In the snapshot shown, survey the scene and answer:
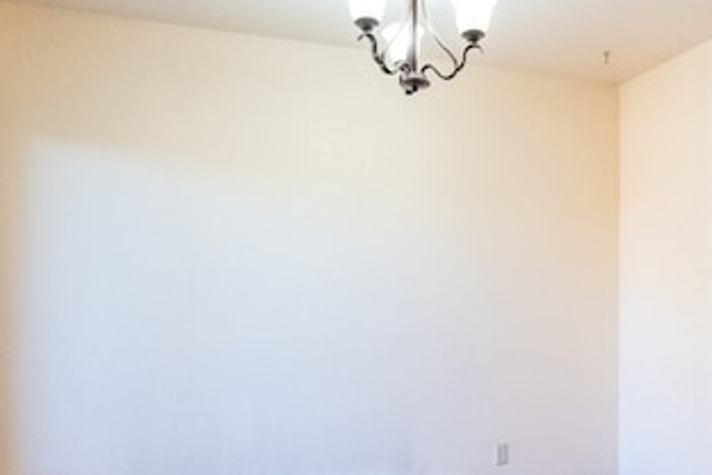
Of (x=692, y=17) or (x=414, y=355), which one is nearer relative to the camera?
(x=692, y=17)

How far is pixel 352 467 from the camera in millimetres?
3233

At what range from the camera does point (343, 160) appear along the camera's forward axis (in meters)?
3.39

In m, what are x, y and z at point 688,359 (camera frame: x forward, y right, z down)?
(3.03, 1.77, 0.65)

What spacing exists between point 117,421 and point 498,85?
105 inches

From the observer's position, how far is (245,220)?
3257 mm

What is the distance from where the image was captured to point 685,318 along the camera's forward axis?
3057 mm

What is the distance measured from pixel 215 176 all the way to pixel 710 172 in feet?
8.12

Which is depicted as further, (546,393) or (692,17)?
(546,393)

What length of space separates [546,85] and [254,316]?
7.04 ft

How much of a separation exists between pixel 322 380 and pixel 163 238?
1.06m

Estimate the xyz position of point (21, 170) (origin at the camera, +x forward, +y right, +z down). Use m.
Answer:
(3.09, -1.49, -0.28)

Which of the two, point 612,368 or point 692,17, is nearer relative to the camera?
point 692,17

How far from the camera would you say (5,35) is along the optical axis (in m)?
3.14

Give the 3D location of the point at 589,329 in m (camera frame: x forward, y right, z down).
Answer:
(3.57, 1.43, 0.57)

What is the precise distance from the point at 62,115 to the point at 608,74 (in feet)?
9.49

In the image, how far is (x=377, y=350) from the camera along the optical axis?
3.32 meters

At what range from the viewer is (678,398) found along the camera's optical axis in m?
3.08

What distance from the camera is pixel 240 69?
3.32 meters

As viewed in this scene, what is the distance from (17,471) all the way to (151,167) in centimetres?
152

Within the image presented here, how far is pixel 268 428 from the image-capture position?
3.17 meters
